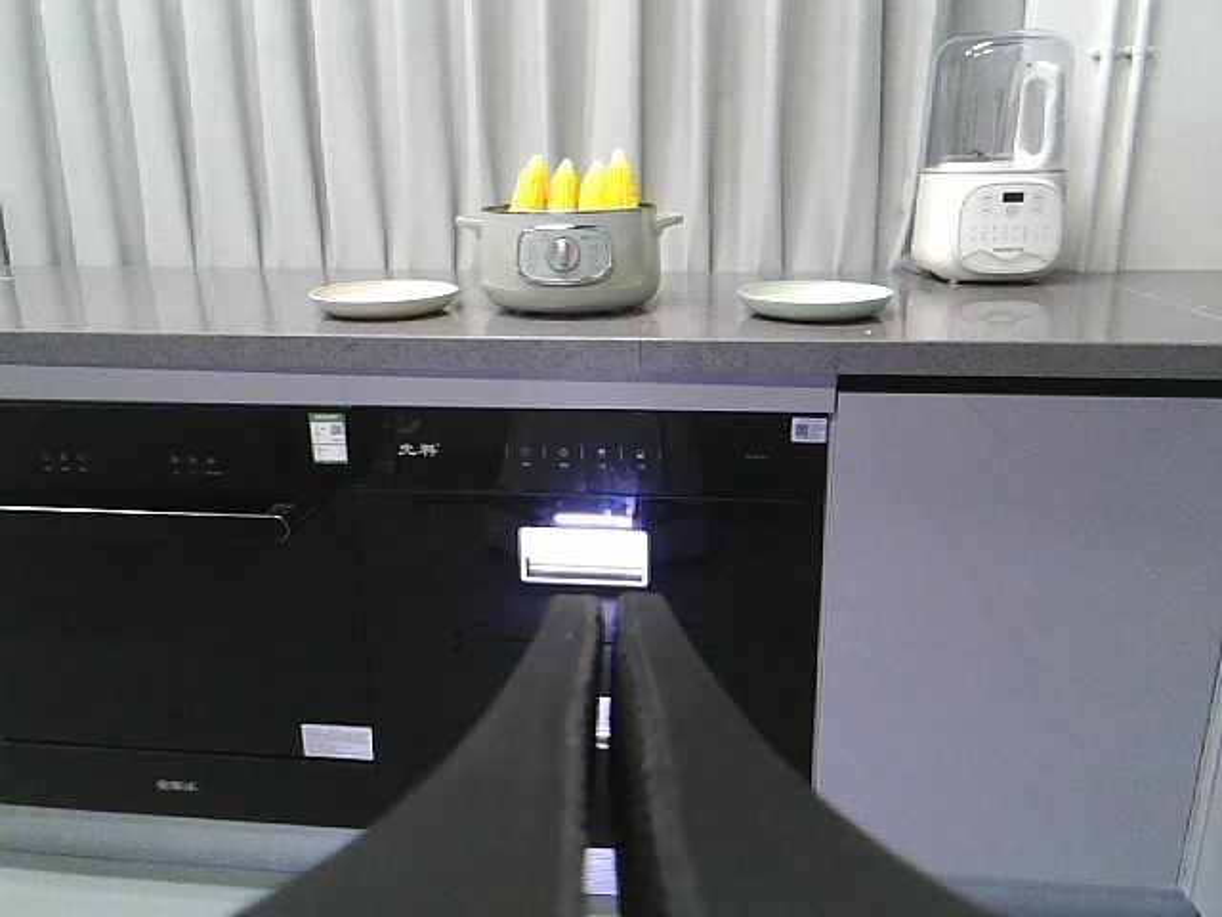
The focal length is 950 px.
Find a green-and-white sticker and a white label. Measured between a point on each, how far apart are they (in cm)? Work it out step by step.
Green-and-white sticker: at (331, 434), depth ≈ 118.4 cm
White label: at (337, 742), depth ≈ 131.5 cm
Difference in the image plane ≈ 42.6 cm
Depth difference = 131.5 − 118.4 = 13.1 cm
Straight-line distance = √(difference in the image plane² + depth difference²) = √(42.6² + 13.1²) = 44.6 cm
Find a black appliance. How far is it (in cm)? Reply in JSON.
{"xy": [153, 612], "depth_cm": 127.7}
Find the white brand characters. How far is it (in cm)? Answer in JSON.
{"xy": [419, 449], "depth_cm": 117.9}
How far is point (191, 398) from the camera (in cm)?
118.8
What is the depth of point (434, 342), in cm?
112.2
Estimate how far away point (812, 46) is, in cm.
158.1
